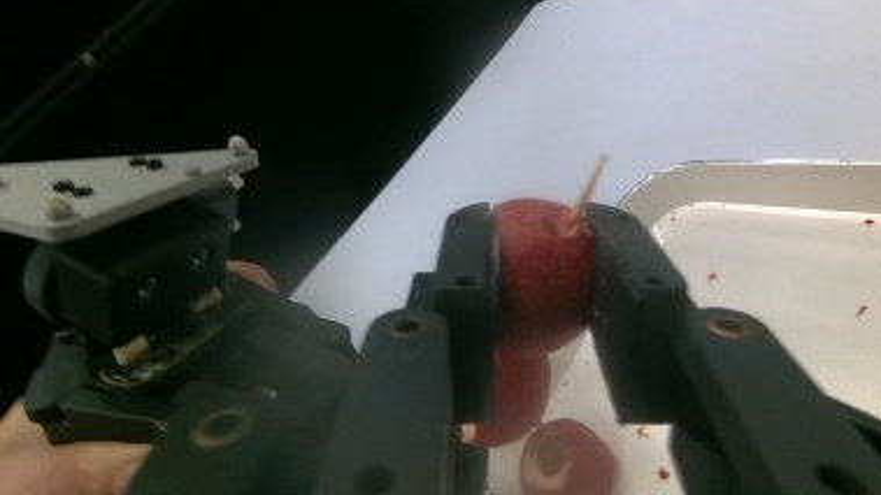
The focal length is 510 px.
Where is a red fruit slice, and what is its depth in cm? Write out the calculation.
Position in the image: (566, 461)
Edge pixels: (521, 456), (612, 456)
Apparent size = 612 - 521 = 91 px
True size ≈ 2.9 cm
Distance = focal length * true size / apparent size = 510 * 2.9 / 91 = 16.3 cm
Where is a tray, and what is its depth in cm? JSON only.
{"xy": [833, 245], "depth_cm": 16.5}
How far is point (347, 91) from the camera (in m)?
1.00
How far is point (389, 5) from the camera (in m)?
0.99
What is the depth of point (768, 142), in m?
0.22
